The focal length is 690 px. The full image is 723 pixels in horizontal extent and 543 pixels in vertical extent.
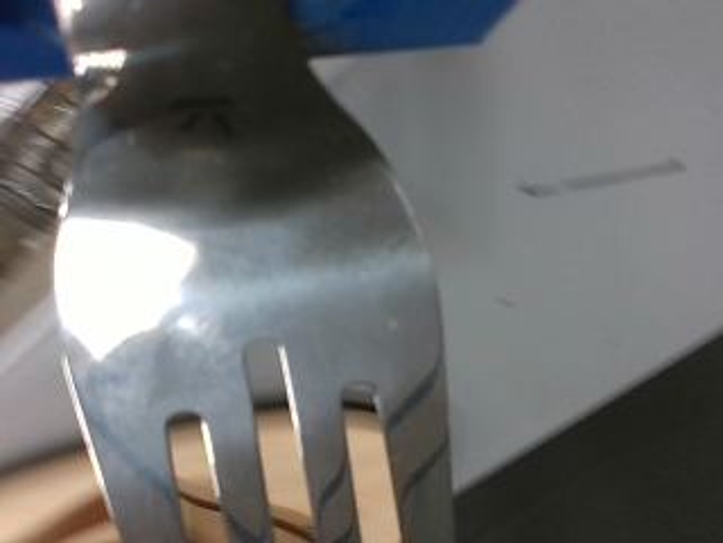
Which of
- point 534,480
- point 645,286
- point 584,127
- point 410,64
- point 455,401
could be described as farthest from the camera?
point 534,480

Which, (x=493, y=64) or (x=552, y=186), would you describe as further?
(x=552, y=186)

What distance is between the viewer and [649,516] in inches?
14.97

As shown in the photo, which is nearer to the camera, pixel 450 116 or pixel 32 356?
pixel 450 116

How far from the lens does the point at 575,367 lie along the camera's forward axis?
0.810ft

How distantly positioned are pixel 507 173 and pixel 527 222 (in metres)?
0.020

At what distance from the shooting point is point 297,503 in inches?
9.33

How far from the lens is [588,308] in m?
0.227

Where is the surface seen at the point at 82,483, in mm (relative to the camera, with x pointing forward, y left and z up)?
(210, 87, -64)

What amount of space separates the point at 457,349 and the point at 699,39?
11.3cm

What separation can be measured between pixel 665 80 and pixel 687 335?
10.9 centimetres

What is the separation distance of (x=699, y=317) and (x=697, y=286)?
0.017m

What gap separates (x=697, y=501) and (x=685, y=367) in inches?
3.09

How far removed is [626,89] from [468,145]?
1.63 inches

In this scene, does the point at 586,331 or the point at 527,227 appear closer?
the point at 527,227

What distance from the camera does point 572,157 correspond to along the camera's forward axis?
0.184m

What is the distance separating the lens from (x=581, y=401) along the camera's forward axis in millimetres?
263

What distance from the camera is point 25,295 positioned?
19.1 cm

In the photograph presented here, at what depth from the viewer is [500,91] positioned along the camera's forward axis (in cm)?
16.7

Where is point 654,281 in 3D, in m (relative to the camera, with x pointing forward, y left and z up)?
(0.224, -0.091, -0.004)

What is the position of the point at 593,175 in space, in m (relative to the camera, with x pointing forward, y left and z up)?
(0.190, -0.060, 0.025)

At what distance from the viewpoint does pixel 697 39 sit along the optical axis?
16.8cm

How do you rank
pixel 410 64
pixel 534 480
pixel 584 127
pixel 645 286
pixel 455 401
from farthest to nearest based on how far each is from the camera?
1. pixel 534 480
2. pixel 455 401
3. pixel 645 286
4. pixel 584 127
5. pixel 410 64
